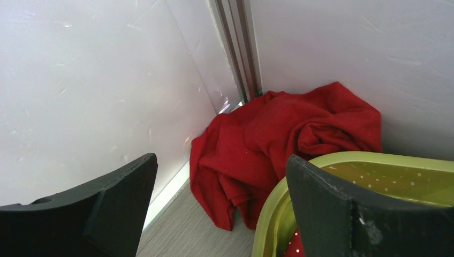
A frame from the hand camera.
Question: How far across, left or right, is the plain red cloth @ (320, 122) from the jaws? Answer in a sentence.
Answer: The off-center distance of the plain red cloth @ (320, 122) from the gripper centerline is 0.099 metres to the right.

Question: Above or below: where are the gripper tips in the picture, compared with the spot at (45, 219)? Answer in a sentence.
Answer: The gripper tips appear above the spot at (45, 219) in the picture.

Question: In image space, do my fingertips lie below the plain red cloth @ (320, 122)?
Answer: Yes.

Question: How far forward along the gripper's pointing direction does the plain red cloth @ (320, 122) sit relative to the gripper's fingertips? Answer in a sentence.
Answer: Only counting the approach direction, the plain red cloth @ (320, 122) is forward of the fingertip plane by 0.071 metres.

